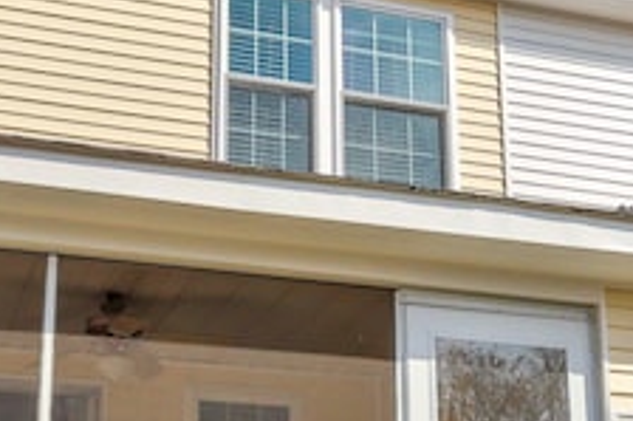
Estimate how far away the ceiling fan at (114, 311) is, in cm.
657.8
